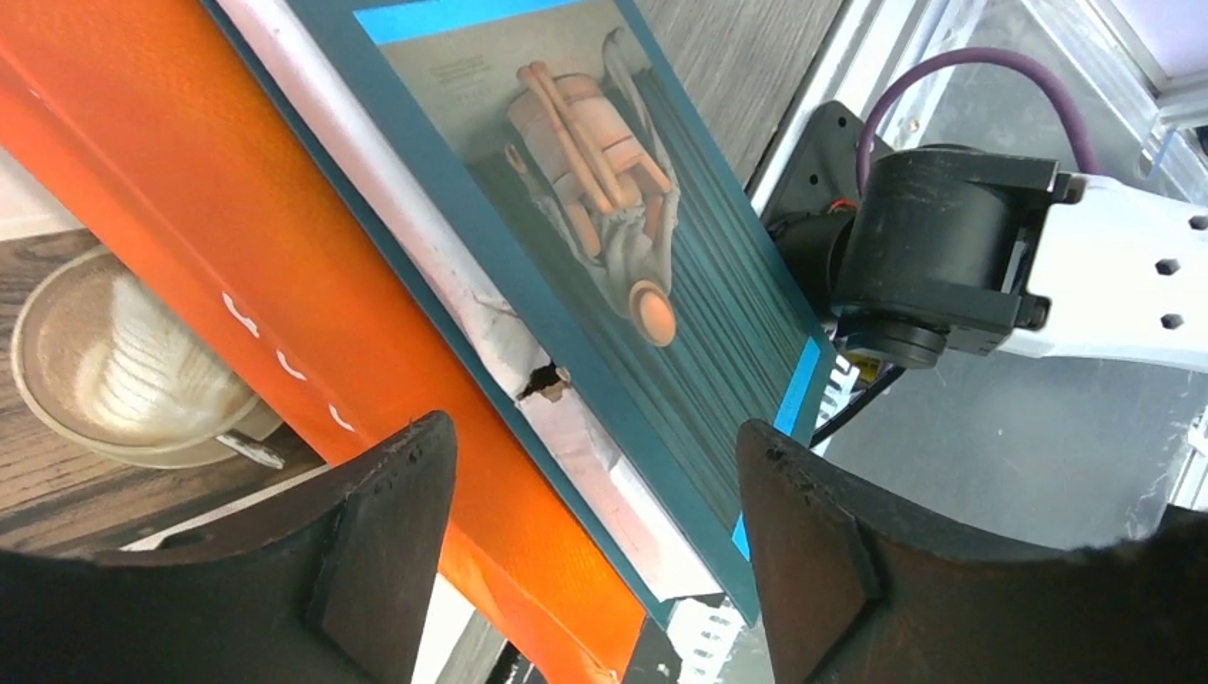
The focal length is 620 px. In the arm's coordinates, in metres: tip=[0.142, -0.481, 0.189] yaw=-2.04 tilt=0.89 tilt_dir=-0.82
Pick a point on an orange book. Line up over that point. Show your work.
Orange book: at (144, 128)
Where the gripper would land: (536, 394)
Offset right in the image ≈ -0.101 m
Offset up in the image ≈ 0.072 m
Image right, in the arm's axes = (cos(yaw), sin(yaw)) = (cos(-2.04), sin(-2.04)) = (-0.452, -0.892)
Image up, in the arm's axes = (-sin(yaw), cos(yaw)) = (0.892, -0.452)
Move = offset right × image right + offset up × image up = -0.101 × (-0.452, -0.892) + 0.072 × (0.892, -0.452) = (0.110, 0.058) m
Target = tip + move = (0.142, -0.481) + (0.110, 0.058) = (0.252, -0.423) m
Length of the move = √(0.110² + 0.058²) = 0.124 m
Lined up before the move (within 0.02 m)? 0.124 ≥ 0.02, so no
